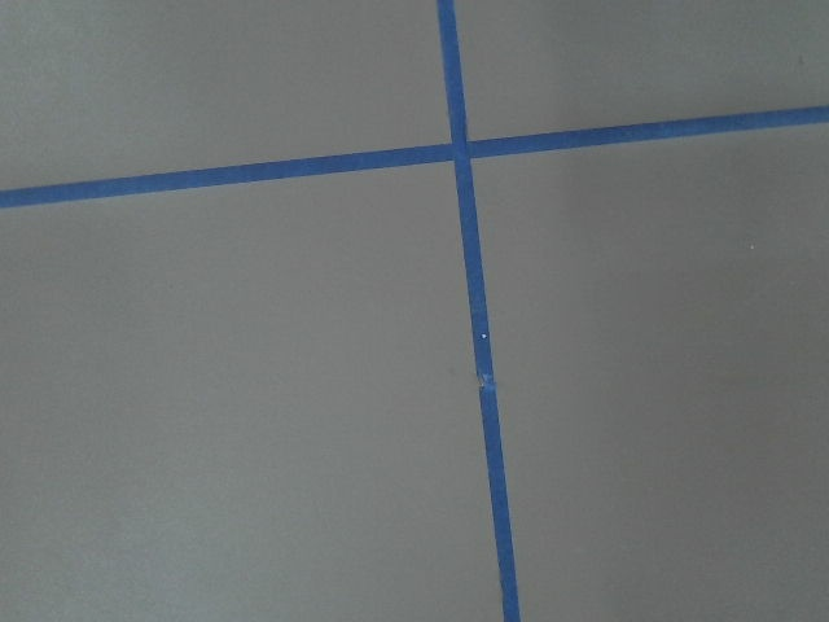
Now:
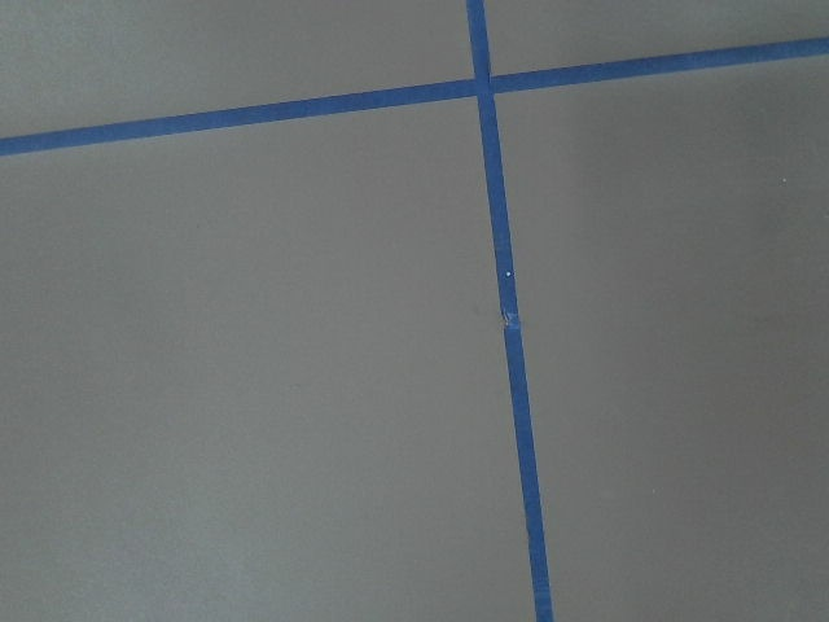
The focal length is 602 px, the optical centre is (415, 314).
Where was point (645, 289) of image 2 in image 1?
[617, 352]
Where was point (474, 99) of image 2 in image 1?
[451, 163]
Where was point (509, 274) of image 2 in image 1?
[485, 336]
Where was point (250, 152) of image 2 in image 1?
[226, 212]
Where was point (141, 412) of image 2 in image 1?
[113, 474]
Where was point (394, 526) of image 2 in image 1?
[369, 585]
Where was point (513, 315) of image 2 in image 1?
[489, 376]
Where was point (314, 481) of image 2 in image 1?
[289, 541]
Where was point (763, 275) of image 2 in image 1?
[730, 338]
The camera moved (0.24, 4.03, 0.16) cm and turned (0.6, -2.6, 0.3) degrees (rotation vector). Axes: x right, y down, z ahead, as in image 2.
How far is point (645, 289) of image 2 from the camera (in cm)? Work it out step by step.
Match in image 1: (617, 352)
Lens distortion: small
Corrected for the turn = (617, 352) rotated by (-0.6, 2.6, -0.3) degrees = (648, 358)
Shift in y = 358 - 289 = 69 px
Pixels from centre = 358 - 314 = 44 px
Depth = (focal length * move down - pixels from centre * move ahead) / shift = (602 * 4.03 - 44 * 0.16) / 69 = (2426.06 - 7.04) / 69 = 2419.02 / 69 = 35.1 cm
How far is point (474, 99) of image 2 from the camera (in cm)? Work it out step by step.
Match in image 1: (451, 163)
Lens distortion: small
Corrected for the turn = (451, 163) rotated by (-0.6, 2.6, -0.3) degrees = (478, 169)
Shift in y = 169 - 99 = 70 px
Pixels from centre = 169 - 314 = -145 px
Depth = (focal length * move down - pixels from centre * move ahead) / shift = (602 * 4.03 - (-145) * 0.16) / 70 = (2426.06 - (-23.2)) / 70 = 2449.26 / 70 = 35.0 cm
